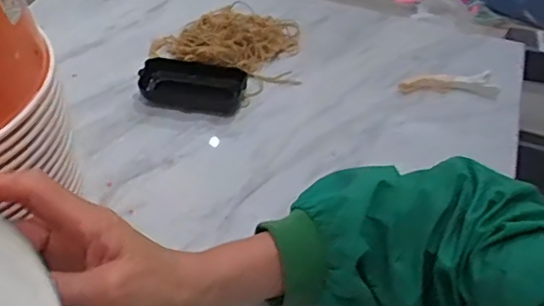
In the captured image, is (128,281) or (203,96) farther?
(203,96)

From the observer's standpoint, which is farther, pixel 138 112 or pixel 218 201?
pixel 138 112

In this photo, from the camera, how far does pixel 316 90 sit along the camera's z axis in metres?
0.641

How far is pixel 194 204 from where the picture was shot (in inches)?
20.43

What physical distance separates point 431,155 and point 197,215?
0.832ft

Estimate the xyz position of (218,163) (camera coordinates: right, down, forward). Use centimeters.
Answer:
(-5.1, 1.0, 55.2)

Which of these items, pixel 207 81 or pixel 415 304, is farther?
pixel 207 81

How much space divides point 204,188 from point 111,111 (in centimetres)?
14.0

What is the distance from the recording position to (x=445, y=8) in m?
0.825

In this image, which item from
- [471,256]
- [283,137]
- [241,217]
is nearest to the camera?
[471,256]

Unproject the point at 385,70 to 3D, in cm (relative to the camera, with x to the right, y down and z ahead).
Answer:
(13.1, -9.6, 67.4)

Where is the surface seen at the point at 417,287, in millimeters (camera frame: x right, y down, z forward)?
(106, 97, 420)

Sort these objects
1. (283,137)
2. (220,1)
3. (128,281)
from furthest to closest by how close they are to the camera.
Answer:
(220,1)
(283,137)
(128,281)

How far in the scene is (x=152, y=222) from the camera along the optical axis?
50.6 centimetres

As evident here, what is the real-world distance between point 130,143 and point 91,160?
0.045 metres

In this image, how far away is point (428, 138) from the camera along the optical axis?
0.609 meters

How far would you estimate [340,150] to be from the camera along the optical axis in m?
0.597

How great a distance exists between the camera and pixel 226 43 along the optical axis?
2.092 ft

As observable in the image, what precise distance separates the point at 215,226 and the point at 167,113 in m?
0.154

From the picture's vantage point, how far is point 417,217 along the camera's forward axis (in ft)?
1.367

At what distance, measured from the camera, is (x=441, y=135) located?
24.00 inches

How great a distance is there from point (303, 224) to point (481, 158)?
0.903 feet

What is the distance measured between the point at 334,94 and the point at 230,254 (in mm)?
302
